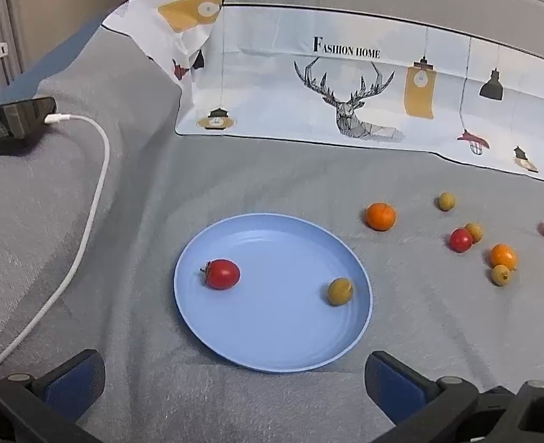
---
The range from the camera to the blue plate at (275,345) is 36 cm.
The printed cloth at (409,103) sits 74 cm from the camera.
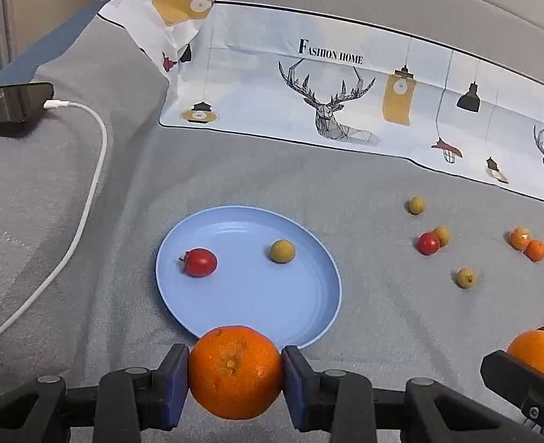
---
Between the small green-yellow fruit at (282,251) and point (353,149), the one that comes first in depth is the small green-yellow fruit at (282,251).
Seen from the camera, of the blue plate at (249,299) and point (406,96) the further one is point (406,96).
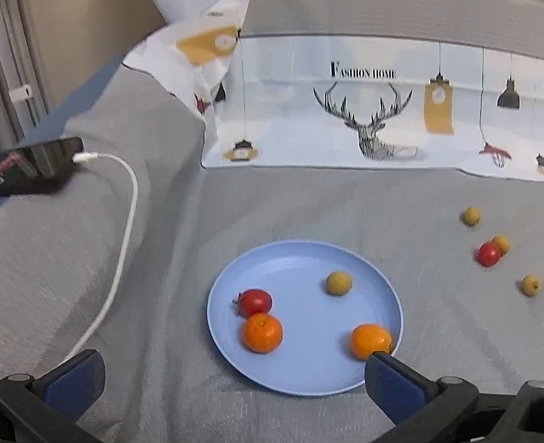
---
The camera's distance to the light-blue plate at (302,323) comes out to 40 cm.
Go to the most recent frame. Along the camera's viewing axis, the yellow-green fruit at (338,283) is 42 cm out.
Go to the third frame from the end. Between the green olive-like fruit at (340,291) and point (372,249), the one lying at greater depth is point (372,249).
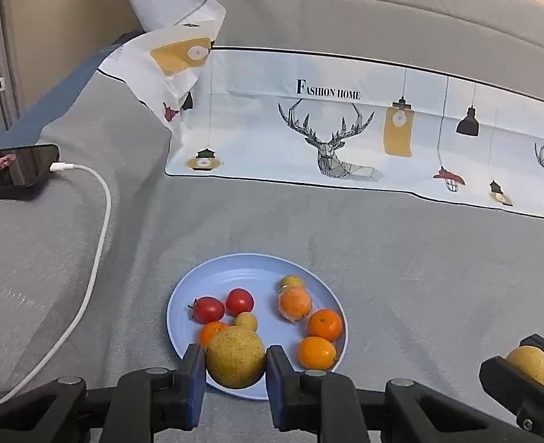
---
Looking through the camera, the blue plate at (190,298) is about 44 cm away.
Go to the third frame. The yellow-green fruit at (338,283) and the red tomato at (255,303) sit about 9 cm from each other.
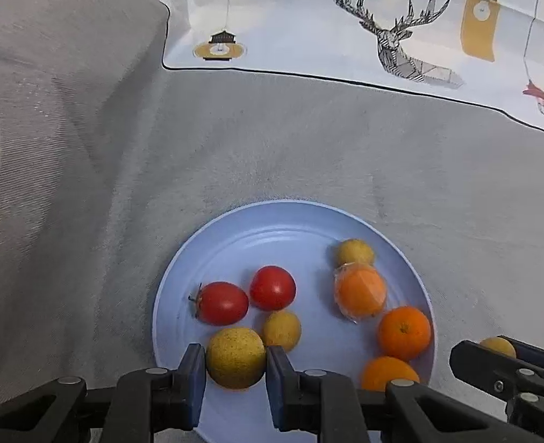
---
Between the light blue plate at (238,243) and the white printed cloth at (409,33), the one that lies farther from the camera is the white printed cloth.
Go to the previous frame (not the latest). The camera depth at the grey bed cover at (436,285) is 53 cm.
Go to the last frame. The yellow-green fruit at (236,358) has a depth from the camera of 13 cm.
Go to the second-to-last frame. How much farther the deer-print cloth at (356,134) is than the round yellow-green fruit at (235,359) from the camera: 66 cm.
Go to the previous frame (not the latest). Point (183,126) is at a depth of 76 cm.
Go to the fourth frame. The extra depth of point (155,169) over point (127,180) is 10 cm.
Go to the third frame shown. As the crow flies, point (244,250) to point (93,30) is 74 cm.
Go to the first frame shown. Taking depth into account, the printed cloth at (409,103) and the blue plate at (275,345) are 58 cm apart.
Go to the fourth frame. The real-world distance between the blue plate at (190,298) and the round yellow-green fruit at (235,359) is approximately 32 cm.
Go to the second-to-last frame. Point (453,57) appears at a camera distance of 71 cm.
